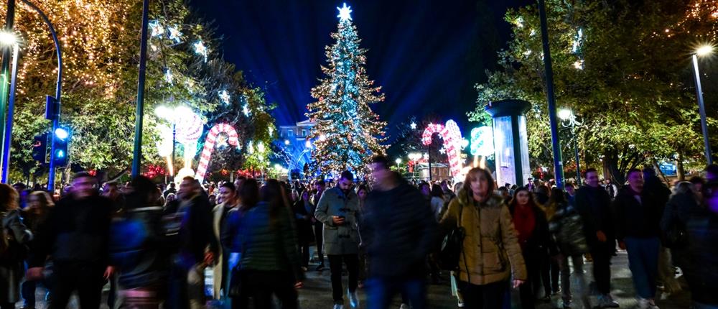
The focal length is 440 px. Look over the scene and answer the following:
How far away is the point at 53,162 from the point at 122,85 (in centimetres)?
736

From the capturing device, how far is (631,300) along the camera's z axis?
277 inches

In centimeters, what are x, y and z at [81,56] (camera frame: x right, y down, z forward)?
(-1139, -402, 1811)

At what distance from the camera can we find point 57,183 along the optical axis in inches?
1325

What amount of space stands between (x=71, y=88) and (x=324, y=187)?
44.5 feet

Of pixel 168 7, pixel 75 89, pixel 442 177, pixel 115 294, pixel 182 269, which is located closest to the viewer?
pixel 182 269

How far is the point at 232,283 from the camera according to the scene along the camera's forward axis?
14.9ft

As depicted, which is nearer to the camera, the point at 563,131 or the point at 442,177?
the point at 563,131

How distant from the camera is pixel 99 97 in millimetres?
19078

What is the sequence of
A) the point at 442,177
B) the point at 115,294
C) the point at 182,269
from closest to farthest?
the point at 182,269
the point at 115,294
the point at 442,177

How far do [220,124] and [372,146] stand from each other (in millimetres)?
16845

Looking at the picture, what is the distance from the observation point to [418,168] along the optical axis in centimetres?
5647

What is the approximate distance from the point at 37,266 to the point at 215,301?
8.87 feet

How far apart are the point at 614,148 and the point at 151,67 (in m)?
24.6

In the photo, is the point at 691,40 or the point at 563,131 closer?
the point at 691,40

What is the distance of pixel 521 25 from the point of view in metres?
25.8

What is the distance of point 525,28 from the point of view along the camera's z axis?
25641 mm

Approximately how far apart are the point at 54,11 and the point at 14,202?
1443 centimetres

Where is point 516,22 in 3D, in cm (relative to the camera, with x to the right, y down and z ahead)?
(935, -782, 2619)

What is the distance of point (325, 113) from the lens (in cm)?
3338

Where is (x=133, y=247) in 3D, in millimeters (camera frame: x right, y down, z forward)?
(-1998, 825, 3916)

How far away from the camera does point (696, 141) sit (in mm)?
20859
